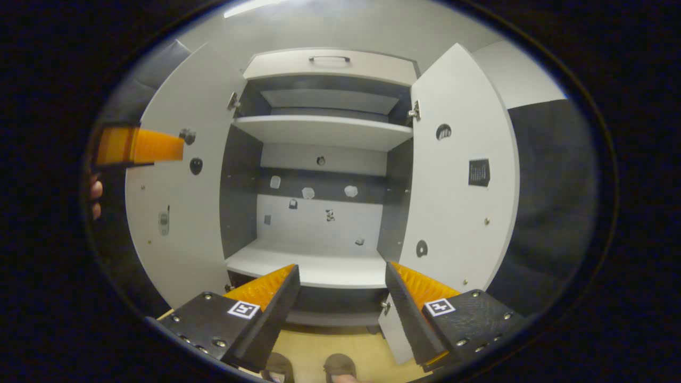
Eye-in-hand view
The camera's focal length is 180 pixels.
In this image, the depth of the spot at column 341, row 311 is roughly 441 millimetres.
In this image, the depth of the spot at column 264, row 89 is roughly 406 millimetres.
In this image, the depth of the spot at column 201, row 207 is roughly 278 millimetres.
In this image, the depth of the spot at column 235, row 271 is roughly 355 millimetres.
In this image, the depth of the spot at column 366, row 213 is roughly 644 millimetres.
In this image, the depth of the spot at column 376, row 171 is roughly 639 millimetres.
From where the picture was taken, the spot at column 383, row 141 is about 485 millimetres away.
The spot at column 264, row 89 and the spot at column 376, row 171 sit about 521 millimetres from each other.
